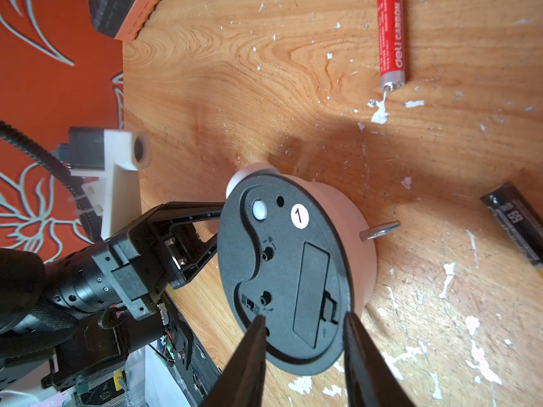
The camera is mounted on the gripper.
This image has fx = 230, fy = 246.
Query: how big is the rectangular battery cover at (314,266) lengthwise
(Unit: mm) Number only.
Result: 54
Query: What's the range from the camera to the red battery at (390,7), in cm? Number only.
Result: 12.8
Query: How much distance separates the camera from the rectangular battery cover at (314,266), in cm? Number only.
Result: 12.8
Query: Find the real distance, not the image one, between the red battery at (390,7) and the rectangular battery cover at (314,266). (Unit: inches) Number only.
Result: 5.5
